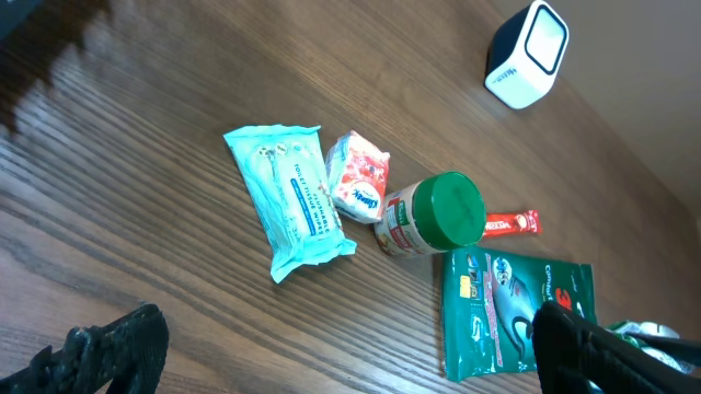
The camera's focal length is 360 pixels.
Question: I'm about to grab the green-lidded jar. How wide is it? In centimetres, please. Round it. Answer in a sentence.
Answer: I'd put it at 6 centimeters.

Question: distance from camera to the white barcode scanner? In centimetres, please. Round it. Answer in a sentence.
Answer: It's roughly 48 centimeters from the lens.

Question: What is the distance between the camera and the teal wipes pack? In centimetres, please. Round it. Answer in a sentence.
Answer: That's 28 centimeters.

Question: Give me a length estimate for the green-lidded jar. In centimetres, please. Round it. Tell me briefly.
Answer: Somewhere around 10 centimeters.

